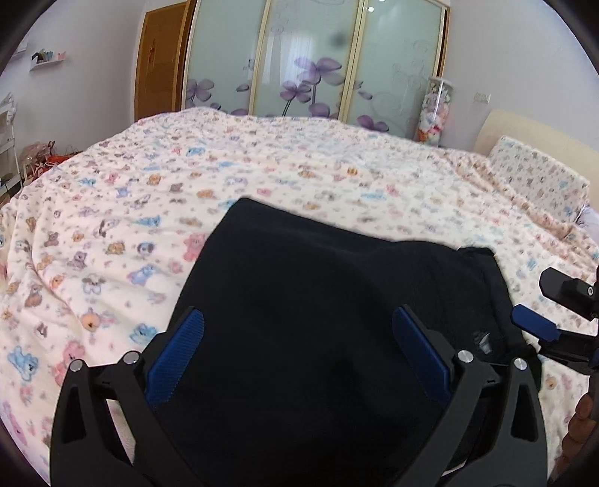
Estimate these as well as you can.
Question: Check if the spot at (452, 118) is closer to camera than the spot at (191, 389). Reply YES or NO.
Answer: NO

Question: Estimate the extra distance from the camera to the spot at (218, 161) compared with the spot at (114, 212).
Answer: 0.175 m

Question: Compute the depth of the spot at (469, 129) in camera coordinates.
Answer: 1.282 m

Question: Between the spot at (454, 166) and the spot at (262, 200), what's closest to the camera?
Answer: The spot at (262, 200)

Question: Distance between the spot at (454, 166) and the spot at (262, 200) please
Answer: 1.007 m

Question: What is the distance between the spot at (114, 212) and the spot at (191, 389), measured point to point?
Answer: 0.321 m

